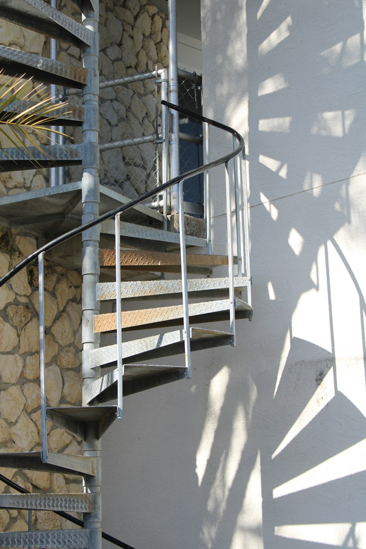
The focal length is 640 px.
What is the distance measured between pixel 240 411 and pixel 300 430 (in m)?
0.42

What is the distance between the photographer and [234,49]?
4.30 meters

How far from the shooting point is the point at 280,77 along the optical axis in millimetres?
4016

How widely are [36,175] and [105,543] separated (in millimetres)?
2534

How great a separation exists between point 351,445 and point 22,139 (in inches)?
107

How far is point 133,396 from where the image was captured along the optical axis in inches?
171

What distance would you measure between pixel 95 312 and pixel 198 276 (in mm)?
1194

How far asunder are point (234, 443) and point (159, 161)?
101 inches

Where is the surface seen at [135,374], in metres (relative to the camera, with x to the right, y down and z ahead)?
(-0.23, 0.49, 3.13)

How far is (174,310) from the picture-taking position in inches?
126

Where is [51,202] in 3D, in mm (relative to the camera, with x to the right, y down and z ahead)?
(-747, -409, 3602)

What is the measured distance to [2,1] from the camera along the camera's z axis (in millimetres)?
3211

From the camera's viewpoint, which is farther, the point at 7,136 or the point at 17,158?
the point at 17,158

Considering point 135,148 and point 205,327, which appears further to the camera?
point 135,148

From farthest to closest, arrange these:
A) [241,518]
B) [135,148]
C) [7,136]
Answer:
[135,148] → [241,518] → [7,136]

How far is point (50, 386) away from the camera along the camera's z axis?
4.25 m

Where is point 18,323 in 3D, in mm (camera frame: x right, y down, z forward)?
(-1045, 311, 4051)

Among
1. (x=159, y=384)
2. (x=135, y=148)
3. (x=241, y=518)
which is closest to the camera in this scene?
(x=159, y=384)

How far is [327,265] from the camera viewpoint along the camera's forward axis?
3607 millimetres

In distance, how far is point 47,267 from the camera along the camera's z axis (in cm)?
437

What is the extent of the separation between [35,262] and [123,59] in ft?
7.15

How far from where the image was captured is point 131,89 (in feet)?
17.6

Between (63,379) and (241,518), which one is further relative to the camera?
(63,379)
